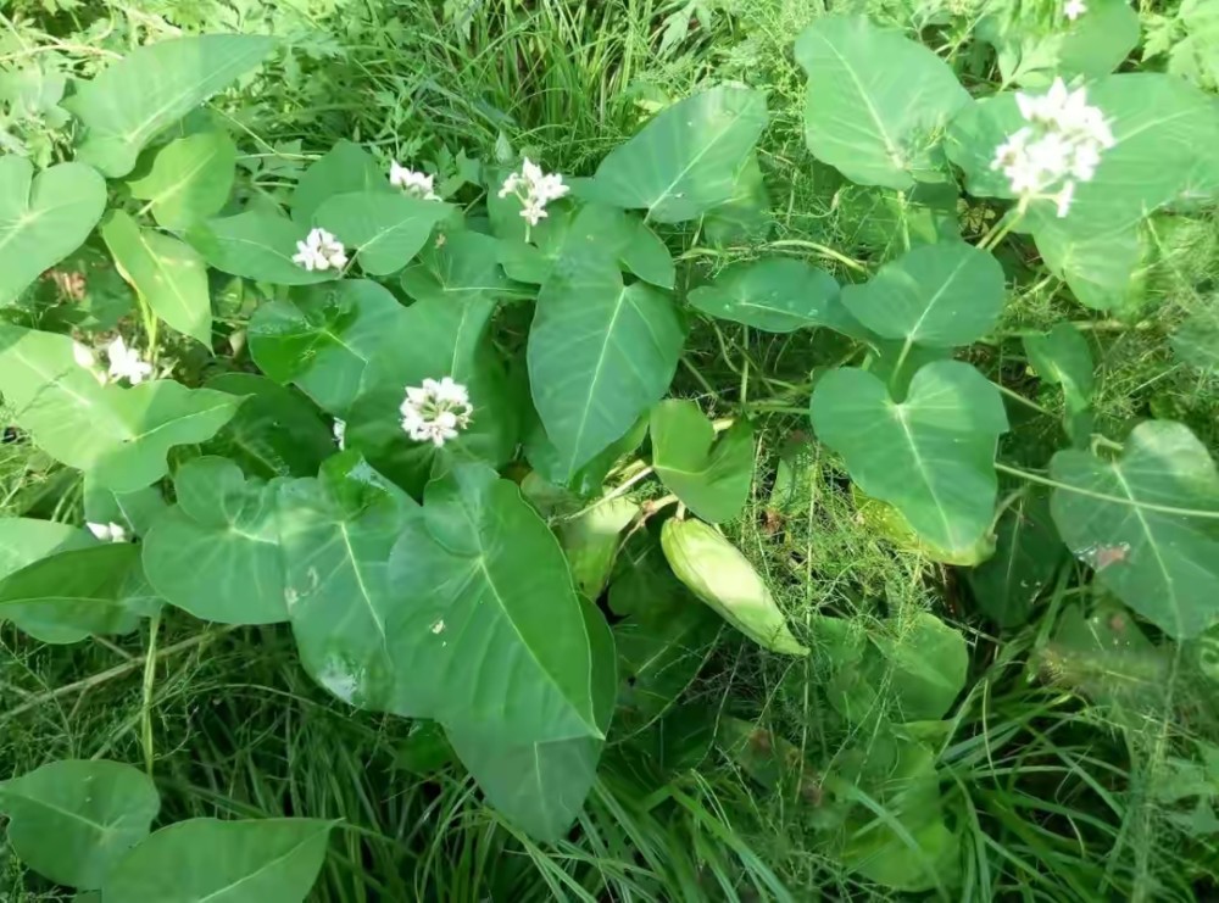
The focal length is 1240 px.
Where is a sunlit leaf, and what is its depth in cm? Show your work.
Pixel: (156, 93)
Edge pixels: (78, 149), (263, 37)
Apparent span = √((263 - 78)² + (149 - 37)²) = 216 px
Real span ≈ 11.2 cm
Distance = focal length · real span / apparent span = 1240 · 11.2 / 216 = 64.3 cm
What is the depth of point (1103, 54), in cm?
66.6
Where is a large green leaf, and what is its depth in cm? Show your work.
Pixel: (494, 617)
Edge pixels: (443, 478), (538, 741)
Apparent span = √((538 - 443)² + (741 - 478)²) = 280 px
Real span ≈ 11.7 cm
Distance = focal length · real span / apparent span = 1240 · 11.7 / 280 = 51.8 cm
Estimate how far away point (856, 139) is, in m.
0.621
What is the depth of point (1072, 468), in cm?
58.1
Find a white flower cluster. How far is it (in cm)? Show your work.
Pixel: (1053, 145)
Edge pixels: (1023, 201), (1084, 92)
Apparent span = √((1084 - 1023)² + (201 - 92)²) = 125 px
Real span ≈ 5.7 cm
Distance = focal length · real span / apparent span = 1240 · 5.7 / 125 = 56.5 cm
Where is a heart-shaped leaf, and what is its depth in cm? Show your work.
Pixel: (599, 355)
Edge pixels: (574, 472), (611, 262)
Apparent span = √((611 - 574)² + (472 - 262)²) = 213 px
Real span ≈ 9.8 cm
Distance = focal length · real span / apparent span = 1240 · 9.8 / 213 = 57.1 cm
